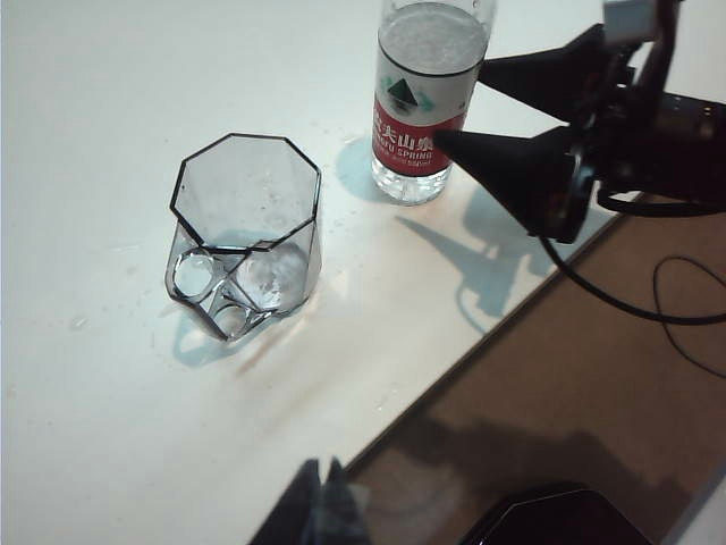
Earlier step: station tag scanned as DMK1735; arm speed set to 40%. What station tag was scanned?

DMK1735

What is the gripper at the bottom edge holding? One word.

Nothing

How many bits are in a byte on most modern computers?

Eight bits

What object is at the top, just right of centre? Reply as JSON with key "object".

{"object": "water bottle"}

teleop check: sideways distance from claw to the bottle at pixel (420, 108)? No need to be exact.

Estimate: 4 cm to the right.

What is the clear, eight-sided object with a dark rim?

A transparent cup

